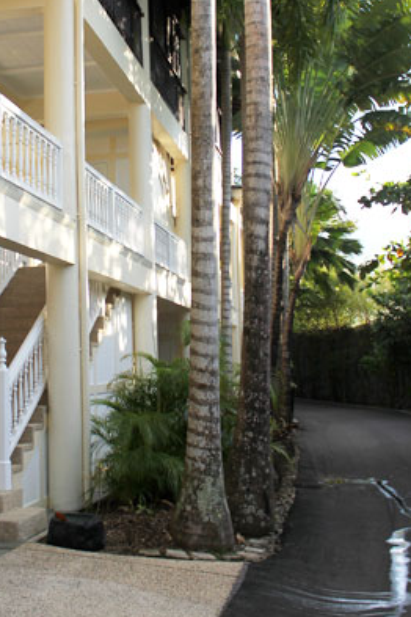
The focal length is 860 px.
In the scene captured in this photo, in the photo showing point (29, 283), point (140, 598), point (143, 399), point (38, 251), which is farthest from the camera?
point (29, 283)

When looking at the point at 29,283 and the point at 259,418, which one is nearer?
the point at 259,418

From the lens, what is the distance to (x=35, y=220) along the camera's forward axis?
28.7ft

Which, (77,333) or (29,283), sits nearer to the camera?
(77,333)

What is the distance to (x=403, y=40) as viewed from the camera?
17.9 m

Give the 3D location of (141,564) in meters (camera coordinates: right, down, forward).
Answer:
(-0.58, 2.27, 7.95)

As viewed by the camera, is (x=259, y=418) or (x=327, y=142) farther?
(x=327, y=142)

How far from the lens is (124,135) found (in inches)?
661

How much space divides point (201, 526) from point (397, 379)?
72.8 ft

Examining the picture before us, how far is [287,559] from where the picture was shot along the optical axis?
29.3 ft

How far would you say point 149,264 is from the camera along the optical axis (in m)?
14.2

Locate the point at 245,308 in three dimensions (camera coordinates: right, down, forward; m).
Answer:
(0.47, -0.01, 10.26)

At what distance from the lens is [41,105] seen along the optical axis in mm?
15696

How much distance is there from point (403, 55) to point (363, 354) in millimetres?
15988

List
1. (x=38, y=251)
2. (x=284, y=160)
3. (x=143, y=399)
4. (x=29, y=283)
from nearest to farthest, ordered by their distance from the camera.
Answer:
(x=38, y=251) < (x=143, y=399) < (x=29, y=283) < (x=284, y=160)

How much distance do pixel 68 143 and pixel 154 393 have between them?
3.38m

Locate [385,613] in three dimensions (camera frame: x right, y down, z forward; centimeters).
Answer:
(140, 237, 719)

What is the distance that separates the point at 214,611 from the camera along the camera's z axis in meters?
6.72

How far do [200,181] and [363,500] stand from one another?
19.1 ft

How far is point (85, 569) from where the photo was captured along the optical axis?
301 inches

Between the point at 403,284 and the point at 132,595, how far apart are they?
21.7m

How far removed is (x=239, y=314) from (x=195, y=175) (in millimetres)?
17392

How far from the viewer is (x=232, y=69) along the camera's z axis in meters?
21.1
